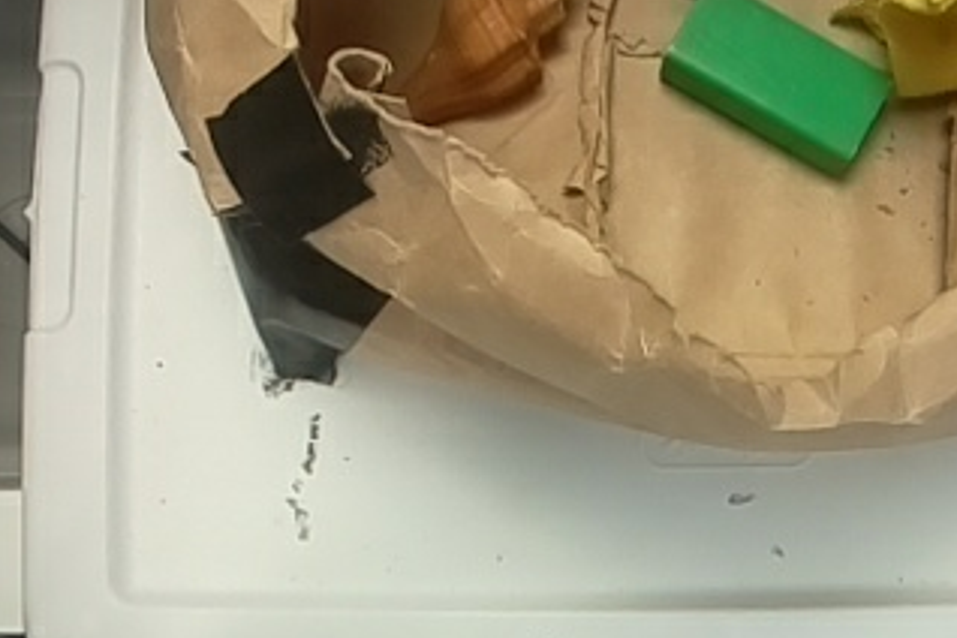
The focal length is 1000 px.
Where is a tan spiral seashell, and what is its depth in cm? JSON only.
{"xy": [480, 64], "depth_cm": 26.5}
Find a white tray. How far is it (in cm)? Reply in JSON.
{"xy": [377, 537], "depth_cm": 28.0}
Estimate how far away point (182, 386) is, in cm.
28.4
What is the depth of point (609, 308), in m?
0.157
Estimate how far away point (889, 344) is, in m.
0.156
